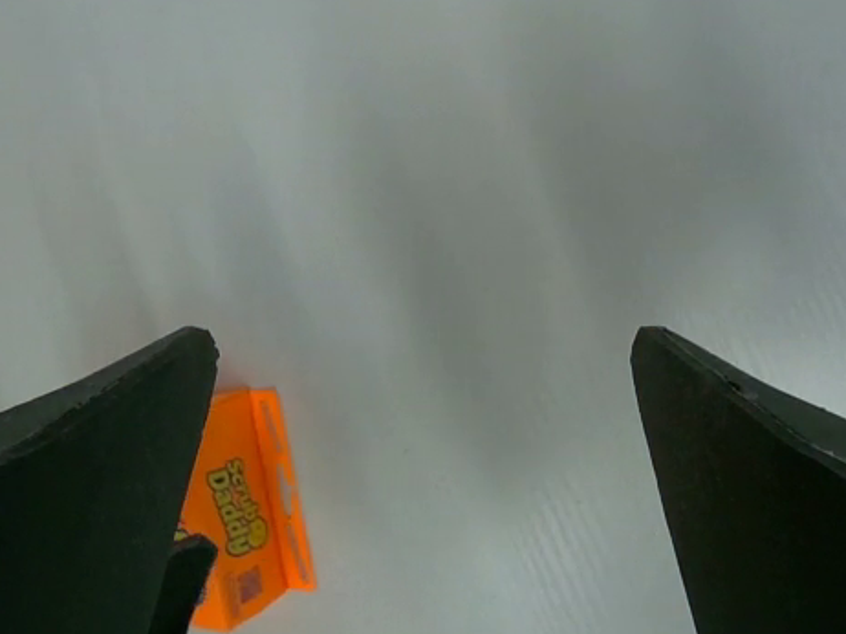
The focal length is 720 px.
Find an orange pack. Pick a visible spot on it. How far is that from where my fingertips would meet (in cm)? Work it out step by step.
Where the fingertips would meet: pixel (419, 340), depth ≈ 14.9 cm
Orange pack: pixel (240, 501), depth ≈ 33.4 cm
Forward = object depth − fingertip depth = 33.4 − 14.9 = 18.5 cm
Right of the fingertips ≈ -8.8 cm
Down from the fingertips ≈ 10.1 cm
Total distance = √(forward² + right² + down²) = √(18.5² + (-8.8)² + 10.1²) = 22.8 cm
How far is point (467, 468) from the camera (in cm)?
29.7
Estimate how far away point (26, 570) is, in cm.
8.3
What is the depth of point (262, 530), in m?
0.341
